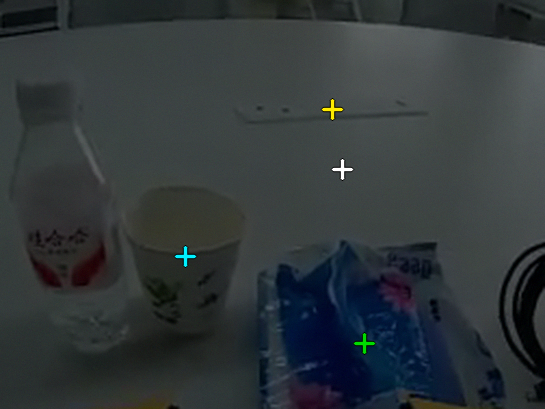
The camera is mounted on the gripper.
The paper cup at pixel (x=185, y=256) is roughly 5.9 cm across.
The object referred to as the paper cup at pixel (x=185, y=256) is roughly 9.5 cm long.
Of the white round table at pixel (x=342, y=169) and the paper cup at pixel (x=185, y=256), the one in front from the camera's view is the paper cup.
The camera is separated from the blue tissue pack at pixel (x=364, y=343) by 24.6 cm.
